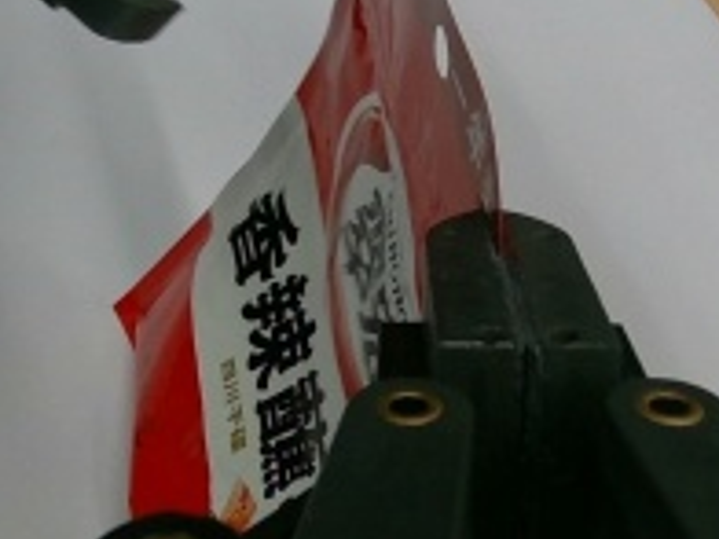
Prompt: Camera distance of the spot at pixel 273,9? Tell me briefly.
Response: Roughly 39.7 centimetres.

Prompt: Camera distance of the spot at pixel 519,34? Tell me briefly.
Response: Roughly 41.8 centimetres.

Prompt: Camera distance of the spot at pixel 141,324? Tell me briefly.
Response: Roughly 29.0 centimetres.

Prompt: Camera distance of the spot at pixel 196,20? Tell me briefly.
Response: Roughly 38.6 centimetres.

